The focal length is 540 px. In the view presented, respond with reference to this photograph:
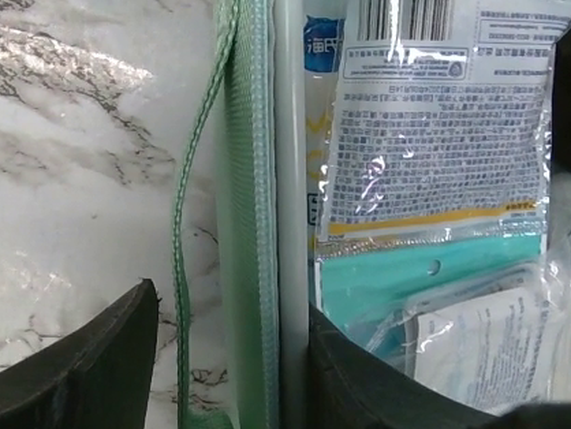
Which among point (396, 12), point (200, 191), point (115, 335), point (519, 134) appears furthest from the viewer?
point (200, 191)

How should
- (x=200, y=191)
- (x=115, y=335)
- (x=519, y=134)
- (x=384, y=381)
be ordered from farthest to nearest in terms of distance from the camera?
1. (x=200, y=191)
2. (x=519, y=134)
3. (x=115, y=335)
4. (x=384, y=381)

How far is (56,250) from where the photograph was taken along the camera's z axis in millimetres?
171

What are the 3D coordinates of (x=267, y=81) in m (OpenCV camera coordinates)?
(-0.004, -0.029, 0.117)

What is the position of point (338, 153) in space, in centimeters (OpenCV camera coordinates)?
(1.3, -1.5, 13.9)

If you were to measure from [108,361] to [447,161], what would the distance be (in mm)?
101

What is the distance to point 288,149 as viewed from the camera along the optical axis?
0.114 meters

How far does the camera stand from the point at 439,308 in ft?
0.499

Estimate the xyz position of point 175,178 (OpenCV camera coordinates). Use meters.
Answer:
(-0.036, -0.012, 0.175)

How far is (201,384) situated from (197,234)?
5.6 cm

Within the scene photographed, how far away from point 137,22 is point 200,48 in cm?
2.1

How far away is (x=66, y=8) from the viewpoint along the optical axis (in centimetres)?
15.9

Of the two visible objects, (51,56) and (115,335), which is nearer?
(115,335)

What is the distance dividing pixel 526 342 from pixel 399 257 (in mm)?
53

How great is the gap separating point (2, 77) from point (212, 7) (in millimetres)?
68

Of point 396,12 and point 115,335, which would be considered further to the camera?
point 396,12

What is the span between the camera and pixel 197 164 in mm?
176

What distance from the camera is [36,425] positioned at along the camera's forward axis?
0.067 metres

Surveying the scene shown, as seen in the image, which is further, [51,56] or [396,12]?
[51,56]

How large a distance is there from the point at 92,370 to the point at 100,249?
0.087 metres

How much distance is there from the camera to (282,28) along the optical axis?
12.0 centimetres

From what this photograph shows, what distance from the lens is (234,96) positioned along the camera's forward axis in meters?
0.133

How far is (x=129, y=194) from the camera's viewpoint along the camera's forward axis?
0.568 ft
